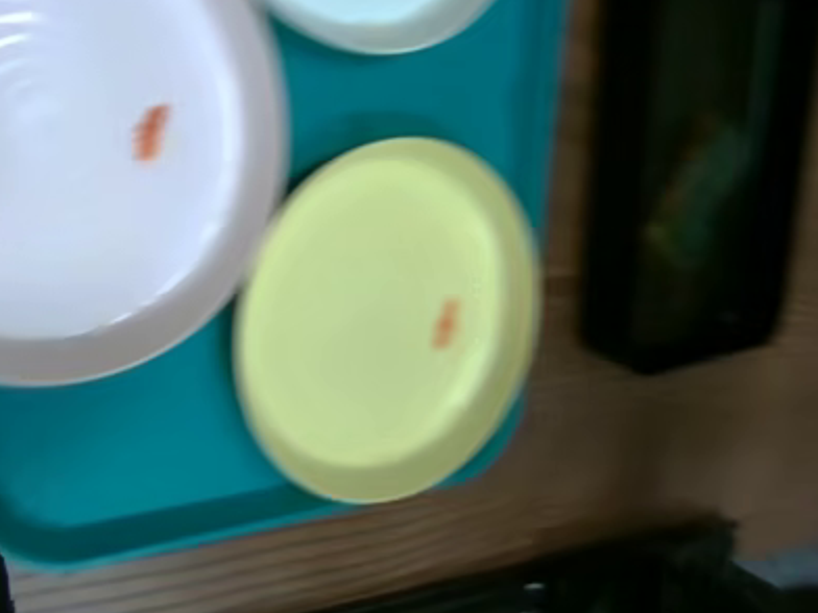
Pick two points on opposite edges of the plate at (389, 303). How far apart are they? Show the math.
Real size ~ 18.8 cm
Opposite edges: (314, 490), (466, 153)
Size in pixels = sqrt((466 - 314)**2 + (490 - 153)**2) = 370 px
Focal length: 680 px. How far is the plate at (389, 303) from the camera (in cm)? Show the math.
Distance from the camera = focal length * real size / size in pixels = 680 * 18.8 / 370 = 34.6 cm
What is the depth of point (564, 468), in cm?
47.2
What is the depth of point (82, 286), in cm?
26.6
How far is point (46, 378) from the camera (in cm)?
25.0
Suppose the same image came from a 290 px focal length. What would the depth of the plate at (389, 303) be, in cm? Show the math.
Distance from the camera = focal length * real size / size in pixels = 290 * 18.8 / 370 = 14.7 cm
